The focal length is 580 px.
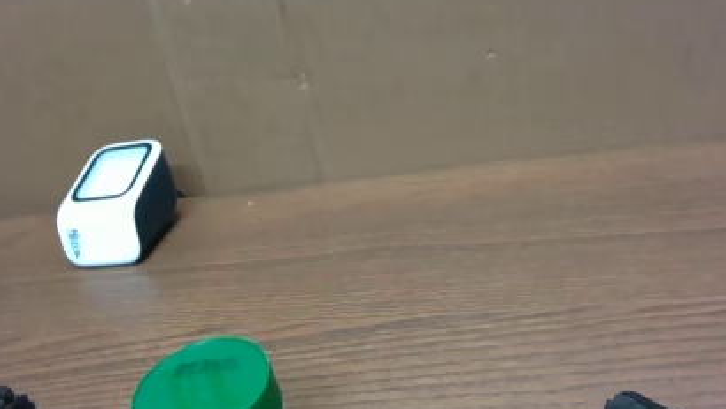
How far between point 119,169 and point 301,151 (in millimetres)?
197

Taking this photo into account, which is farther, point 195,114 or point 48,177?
point 48,177

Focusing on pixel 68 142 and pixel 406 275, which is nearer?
pixel 406 275

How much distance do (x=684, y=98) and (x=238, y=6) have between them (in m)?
0.446

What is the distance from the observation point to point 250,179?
676mm

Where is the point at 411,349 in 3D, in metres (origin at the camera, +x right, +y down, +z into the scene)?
(0.032, 0.096, 0.381)

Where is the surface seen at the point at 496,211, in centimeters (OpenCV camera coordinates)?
(11.9, 0.7, 52.6)

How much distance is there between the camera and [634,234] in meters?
0.455

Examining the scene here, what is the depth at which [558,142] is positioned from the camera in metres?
0.602

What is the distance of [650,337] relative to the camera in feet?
1.160

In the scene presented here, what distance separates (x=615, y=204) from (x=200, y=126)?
1.436 feet

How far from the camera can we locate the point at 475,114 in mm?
601

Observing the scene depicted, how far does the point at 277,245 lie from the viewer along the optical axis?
0.543 m

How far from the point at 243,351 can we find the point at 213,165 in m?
0.434

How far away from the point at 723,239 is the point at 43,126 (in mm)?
715

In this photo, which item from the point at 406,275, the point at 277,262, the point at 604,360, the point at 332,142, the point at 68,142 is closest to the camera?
the point at 604,360

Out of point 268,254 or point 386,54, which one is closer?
point 268,254

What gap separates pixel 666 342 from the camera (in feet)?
1.144

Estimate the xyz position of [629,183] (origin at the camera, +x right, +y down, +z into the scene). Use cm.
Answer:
(23.8, -1.9, 53.0)

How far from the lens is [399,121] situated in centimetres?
61.6

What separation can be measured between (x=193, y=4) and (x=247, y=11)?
0.189 feet

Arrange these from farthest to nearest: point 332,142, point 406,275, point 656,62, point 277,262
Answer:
point 332,142
point 656,62
point 277,262
point 406,275

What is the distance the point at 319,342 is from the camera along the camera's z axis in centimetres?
40.1
